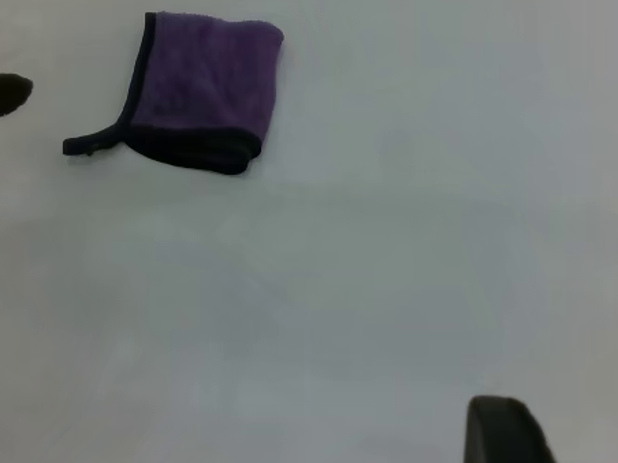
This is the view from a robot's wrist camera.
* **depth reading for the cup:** cup not visible
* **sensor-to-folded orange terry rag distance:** not in frame
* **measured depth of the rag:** 0.580 m
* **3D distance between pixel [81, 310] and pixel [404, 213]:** 0.214 m
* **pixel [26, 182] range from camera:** 0.554 m
